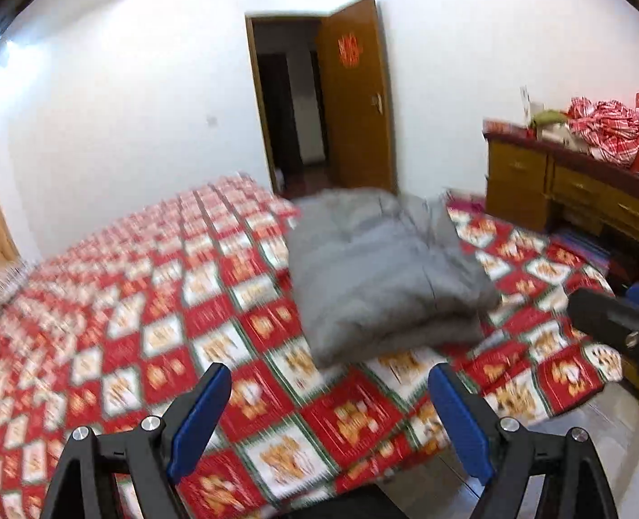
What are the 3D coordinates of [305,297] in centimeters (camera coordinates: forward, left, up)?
(31.4, 1.6, -4.3)

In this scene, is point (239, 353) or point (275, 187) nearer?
point (239, 353)

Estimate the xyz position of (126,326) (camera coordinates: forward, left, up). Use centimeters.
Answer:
(44.5, 38.6, -12.2)

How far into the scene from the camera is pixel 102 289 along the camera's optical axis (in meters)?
0.609

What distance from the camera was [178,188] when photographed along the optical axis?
2.168 meters

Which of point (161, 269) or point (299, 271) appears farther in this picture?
point (161, 269)

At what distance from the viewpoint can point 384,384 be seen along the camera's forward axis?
0.910ft

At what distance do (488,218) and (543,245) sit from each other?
16.1cm

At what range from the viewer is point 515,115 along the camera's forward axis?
115.7cm

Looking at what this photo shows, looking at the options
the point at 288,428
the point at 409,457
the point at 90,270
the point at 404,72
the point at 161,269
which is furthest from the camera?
the point at 404,72

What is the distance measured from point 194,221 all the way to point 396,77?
193.2 cm

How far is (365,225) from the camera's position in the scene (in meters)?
0.403

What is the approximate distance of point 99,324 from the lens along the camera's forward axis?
464 mm

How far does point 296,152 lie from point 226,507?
14.215ft

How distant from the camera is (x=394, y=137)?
2147mm

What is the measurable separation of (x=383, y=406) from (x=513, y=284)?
0.308 meters

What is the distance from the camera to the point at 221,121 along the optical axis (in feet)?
7.022

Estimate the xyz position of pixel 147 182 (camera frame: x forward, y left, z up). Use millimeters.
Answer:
(2006, 1470, 704)

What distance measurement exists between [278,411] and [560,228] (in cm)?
124.8

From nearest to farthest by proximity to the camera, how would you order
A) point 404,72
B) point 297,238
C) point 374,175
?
point 297,238, point 404,72, point 374,175

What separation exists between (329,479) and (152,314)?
0.444 meters

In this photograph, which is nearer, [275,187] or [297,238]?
[297,238]

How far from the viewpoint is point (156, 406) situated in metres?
0.283
